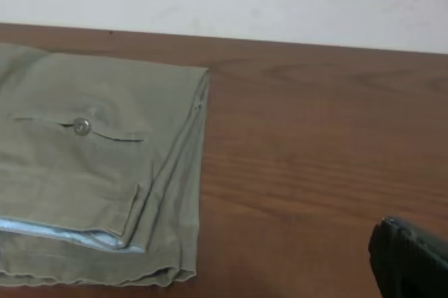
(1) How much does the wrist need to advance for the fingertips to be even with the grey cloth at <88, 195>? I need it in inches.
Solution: 6.5 in
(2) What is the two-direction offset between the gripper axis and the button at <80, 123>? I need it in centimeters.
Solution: 9.9 cm to the left, then 11.1 cm down
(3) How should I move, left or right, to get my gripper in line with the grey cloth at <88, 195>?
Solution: left
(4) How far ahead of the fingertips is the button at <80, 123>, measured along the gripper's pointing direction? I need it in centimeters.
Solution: 25.2 cm
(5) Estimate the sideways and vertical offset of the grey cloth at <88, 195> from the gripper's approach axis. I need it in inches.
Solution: 2.9 in to the left, then 4.9 in down
